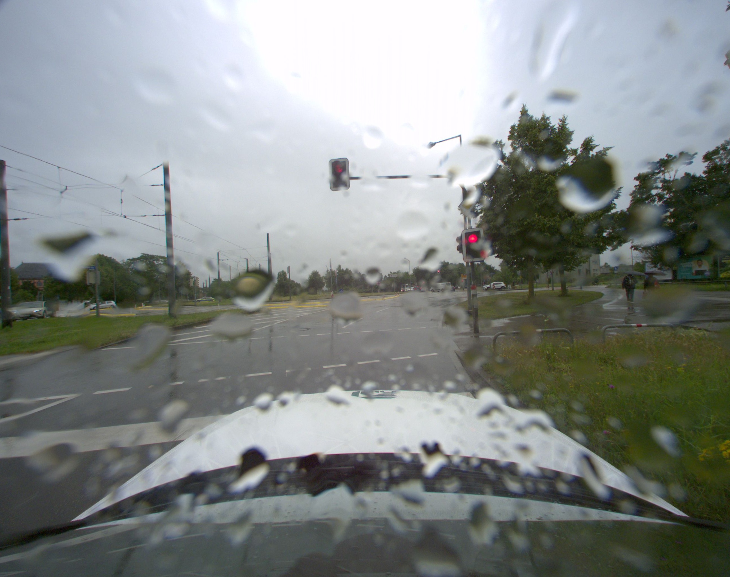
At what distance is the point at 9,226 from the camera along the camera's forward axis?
14395 millimetres

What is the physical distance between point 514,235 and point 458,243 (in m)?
8.67

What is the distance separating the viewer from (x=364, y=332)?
353 inches

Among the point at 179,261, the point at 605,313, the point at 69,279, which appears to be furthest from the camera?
the point at 179,261

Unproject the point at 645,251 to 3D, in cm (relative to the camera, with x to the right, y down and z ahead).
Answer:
(3576, -457, 3546)

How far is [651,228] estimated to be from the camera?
37106 millimetres

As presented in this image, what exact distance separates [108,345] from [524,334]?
10.8 meters

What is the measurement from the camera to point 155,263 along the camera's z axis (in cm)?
7600

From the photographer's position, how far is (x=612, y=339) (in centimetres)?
497

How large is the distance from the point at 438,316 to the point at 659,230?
39.8 m

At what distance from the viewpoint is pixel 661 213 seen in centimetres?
3521

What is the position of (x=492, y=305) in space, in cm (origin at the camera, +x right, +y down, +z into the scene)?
(760, 116, 1704)

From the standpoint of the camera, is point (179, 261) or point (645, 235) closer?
point (645, 235)

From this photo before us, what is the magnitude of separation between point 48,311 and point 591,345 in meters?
30.3

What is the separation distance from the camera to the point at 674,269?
35.1 meters

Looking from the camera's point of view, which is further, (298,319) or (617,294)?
(617,294)

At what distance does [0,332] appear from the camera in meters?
13.1

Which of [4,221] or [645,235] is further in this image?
[645,235]

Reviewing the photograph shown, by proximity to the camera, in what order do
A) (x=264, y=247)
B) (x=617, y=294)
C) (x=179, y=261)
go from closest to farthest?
(x=617, y=294) → (x=264, y=247) → (x=179, y=261)

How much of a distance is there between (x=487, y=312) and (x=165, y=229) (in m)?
17.1

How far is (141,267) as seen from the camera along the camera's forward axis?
71.4 metres

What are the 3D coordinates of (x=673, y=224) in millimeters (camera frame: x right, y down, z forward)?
(39009, -7861, 35133)

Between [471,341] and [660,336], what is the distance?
3484mm
